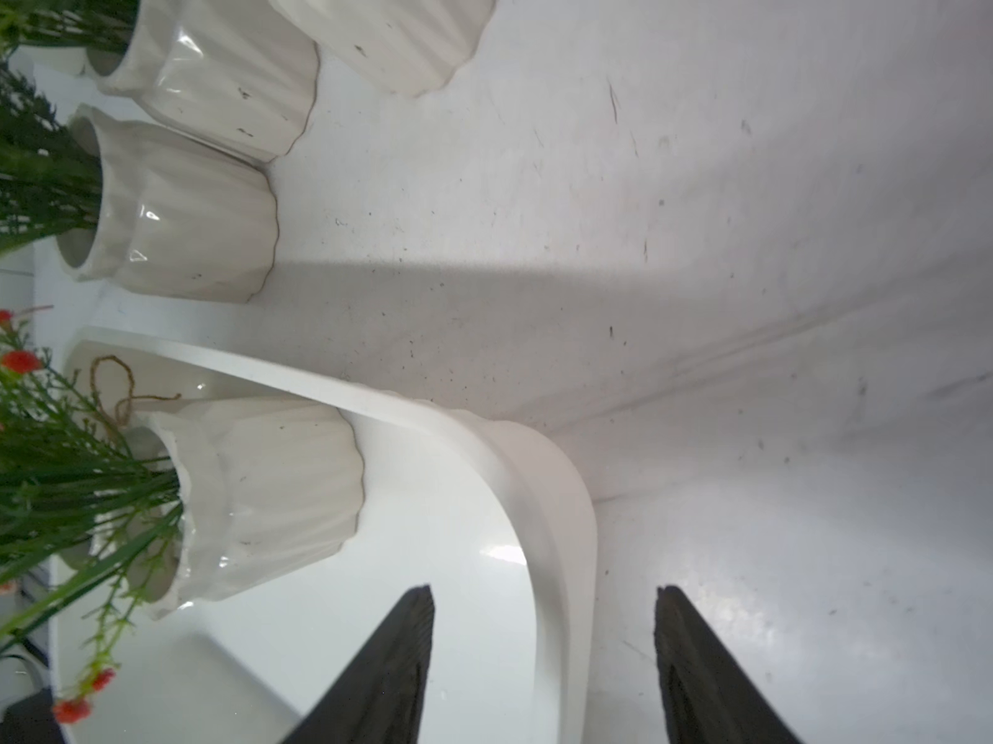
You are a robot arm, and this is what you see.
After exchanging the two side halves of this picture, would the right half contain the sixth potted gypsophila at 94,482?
yes
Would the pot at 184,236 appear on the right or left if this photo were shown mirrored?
right
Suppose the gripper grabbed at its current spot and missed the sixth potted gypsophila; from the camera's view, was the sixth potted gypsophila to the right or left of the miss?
left
